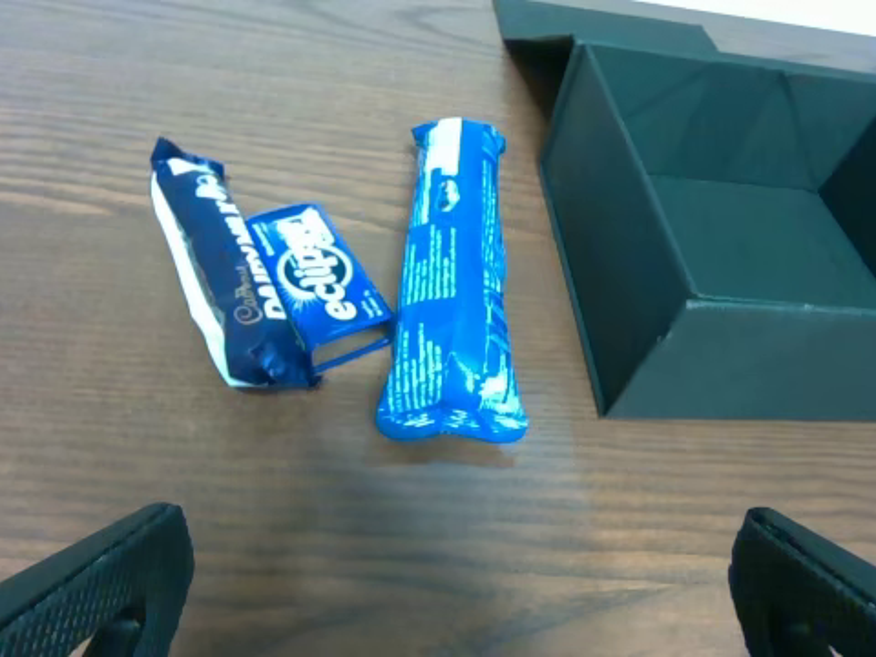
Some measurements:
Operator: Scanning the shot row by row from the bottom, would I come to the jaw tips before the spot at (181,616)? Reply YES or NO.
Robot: NO
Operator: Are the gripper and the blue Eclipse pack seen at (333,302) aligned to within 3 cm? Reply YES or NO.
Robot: NO
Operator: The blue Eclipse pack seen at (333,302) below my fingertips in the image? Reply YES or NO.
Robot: NO
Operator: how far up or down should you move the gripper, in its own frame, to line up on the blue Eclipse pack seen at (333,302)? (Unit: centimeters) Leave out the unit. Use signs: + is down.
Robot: 2.6
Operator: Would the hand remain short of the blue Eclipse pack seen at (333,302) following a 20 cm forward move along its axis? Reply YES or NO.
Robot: NO
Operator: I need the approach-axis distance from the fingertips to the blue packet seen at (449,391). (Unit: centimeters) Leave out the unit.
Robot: 11.7
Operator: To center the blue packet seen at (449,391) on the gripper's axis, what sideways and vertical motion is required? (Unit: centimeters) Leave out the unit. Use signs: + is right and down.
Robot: -0.2, 4.6
